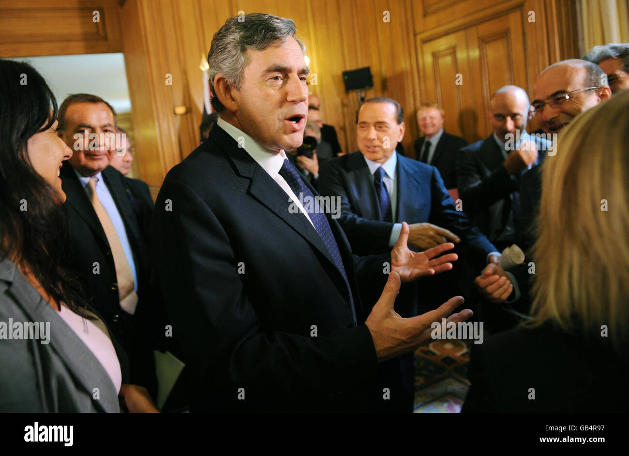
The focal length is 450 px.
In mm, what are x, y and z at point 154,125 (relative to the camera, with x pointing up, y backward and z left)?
(1130, -4957, 1759)

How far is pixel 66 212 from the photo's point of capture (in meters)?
1.92

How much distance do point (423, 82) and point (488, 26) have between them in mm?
1008

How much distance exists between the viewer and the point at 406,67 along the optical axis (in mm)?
5531

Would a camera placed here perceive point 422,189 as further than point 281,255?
Yes

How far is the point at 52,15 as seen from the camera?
4.92 meters

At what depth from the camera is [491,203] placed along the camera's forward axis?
2.63 meters

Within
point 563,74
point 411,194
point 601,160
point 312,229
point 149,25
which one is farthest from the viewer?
point 149,25

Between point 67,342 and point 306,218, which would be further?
point 306,218

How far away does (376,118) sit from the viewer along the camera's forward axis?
271cm

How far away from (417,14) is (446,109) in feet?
3.97

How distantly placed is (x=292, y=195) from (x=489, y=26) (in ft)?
14.0

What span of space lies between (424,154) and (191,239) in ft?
13.5

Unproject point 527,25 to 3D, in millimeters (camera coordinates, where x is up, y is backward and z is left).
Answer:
(1874, -4188, -1970)

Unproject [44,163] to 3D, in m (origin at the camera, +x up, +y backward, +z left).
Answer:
(0.16, -1.10, 0.65)

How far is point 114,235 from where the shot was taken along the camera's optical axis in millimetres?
2100

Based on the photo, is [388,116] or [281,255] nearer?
[281,255]

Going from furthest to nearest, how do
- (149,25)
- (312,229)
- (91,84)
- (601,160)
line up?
(91,84), (149,25), (312,229), (601,160)

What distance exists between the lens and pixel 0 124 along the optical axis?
0.99 m

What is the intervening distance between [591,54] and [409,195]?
1246 mm

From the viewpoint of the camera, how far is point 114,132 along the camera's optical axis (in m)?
2.21

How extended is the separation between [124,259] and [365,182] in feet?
4.37

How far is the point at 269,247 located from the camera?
3.78 ft
